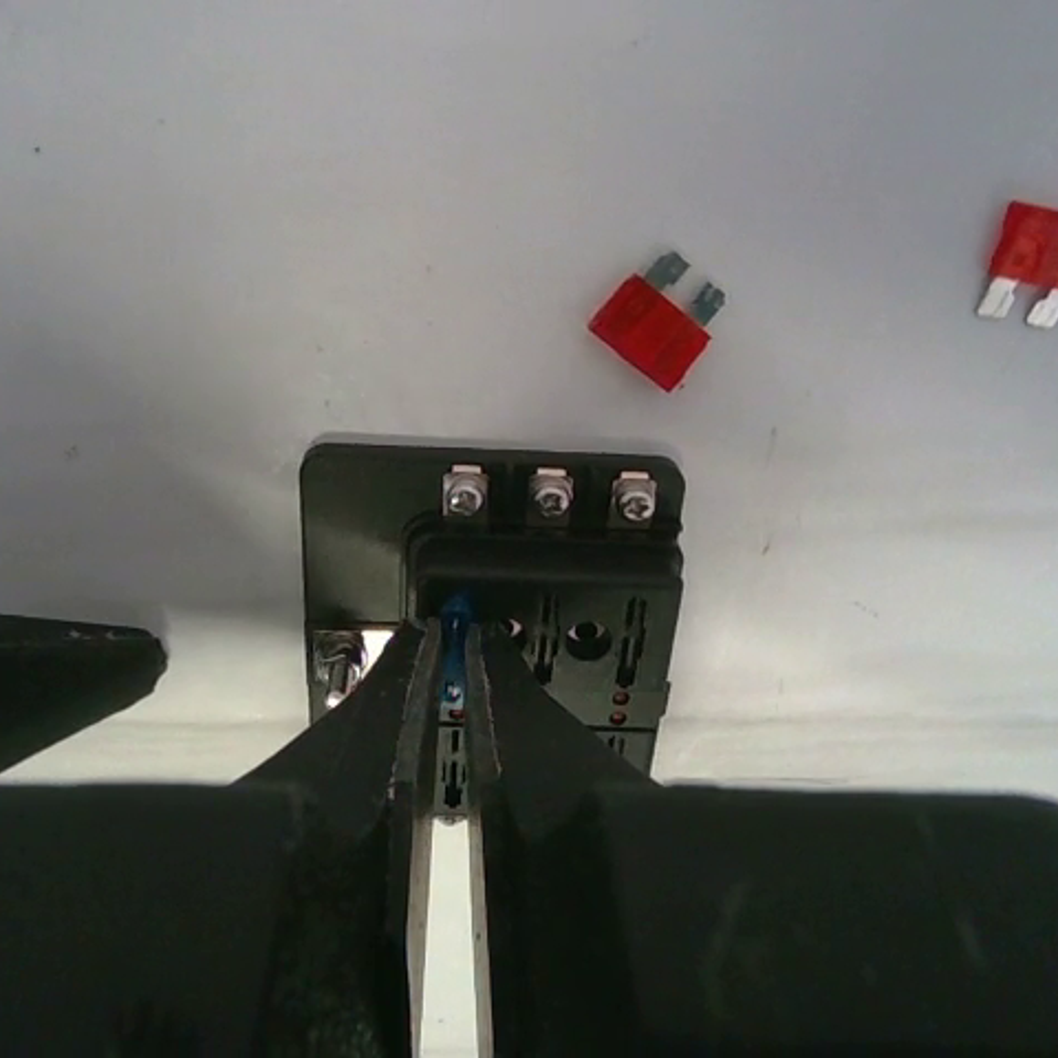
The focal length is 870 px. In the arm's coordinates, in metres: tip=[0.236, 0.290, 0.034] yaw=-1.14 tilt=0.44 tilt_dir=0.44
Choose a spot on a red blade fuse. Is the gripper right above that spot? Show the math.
Red blade fuse: at (1050, 252)
Where the gripper would land: (439, 569)
Gap right in the picture ≈ 0.104 m
Gap up in the picture ≈ 0.061 m
Picture right, in the arm's axes = (cos(yaw), sin(yaw)) = (cos(-1.14), sin(-1.14)) = (0.418, -0.909)
Picture up, in the arm's axes = (-sin(yaw), cos(yaw)) = (0.909, 0.418)
Move = gap right × picture right + gap up × picture up = 0.104 × (0.418, -0.909) + 0.061 × (0.909, 0.418) = (0.099, -0.069) m
New position = tip + move = (0.236, 0.290) + (0.099, -0.069) = (0.335, 0.221) m
Distance to move = √(0.099² + (-0.069)²) = 0.121 m
Lined up (within 0.02 m)? 0.121 ≥ 0.02, so no
